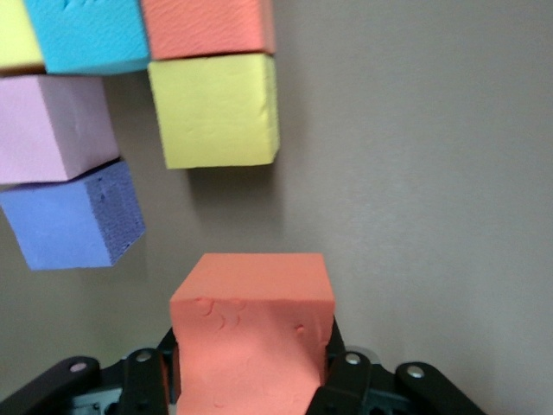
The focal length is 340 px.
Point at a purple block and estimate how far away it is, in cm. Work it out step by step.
Position in the image: (74, 217)
Edge pixels: (63, 182), (86, 267)
Size in the image = √((86 − 63)² + (267 − 182)²) = 88 px
Physical size ≈ 6.1 cm
Distance from the camera = focal length × physical size / size in the image = 340 × 6.1 / 88 = 23.6 cm
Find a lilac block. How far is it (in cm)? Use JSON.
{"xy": [52, 126], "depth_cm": 19.1}
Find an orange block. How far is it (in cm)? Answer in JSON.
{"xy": [253, 334], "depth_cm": 12.2}
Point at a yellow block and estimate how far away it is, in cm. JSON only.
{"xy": [217, 111], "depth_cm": 18.5}
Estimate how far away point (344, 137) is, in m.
0.24
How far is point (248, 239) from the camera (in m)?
0.28
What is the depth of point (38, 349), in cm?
34.1
